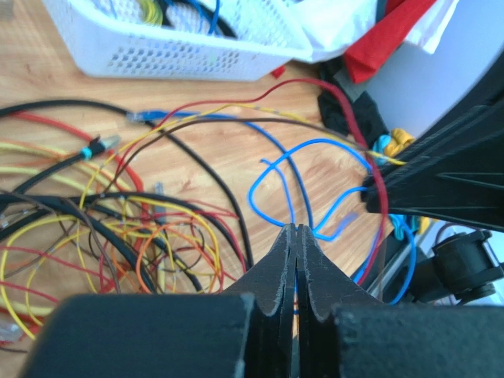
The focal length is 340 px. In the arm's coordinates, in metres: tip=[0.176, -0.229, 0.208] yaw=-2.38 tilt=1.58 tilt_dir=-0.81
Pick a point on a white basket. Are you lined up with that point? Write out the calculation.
White basket: pixel (119, 48)
Going straight down, the gripper lands at: (143, 344)
Error right in the image ≈ -0.117 m
Error up in the image ≈ 0.236 m
Image right, in the arm's axes = (cos(yaw), sin(yaw)) = (cos(-2.38), sin(-2.38)) = (-0.724, -0.690)
Image up, in the arm's axes = (-sin(yaw), cos(yaw)) = (0.690, -0.724)
Move = error right × image right + error up × image up = -0.117 × (-0.724, -0.690) + 0.236 × (0.690, -0.724) = (0.248, -0.090) m
New position = tip + move = (0.176, -0.229) + (0.248, -0.090) = (0.424, -0.319) m
Distance to move = √(0.248² + (-0.090)²) = 0.264 m
Lined up (within 0.02 m)? 0.264 ≥ 0.02, so no
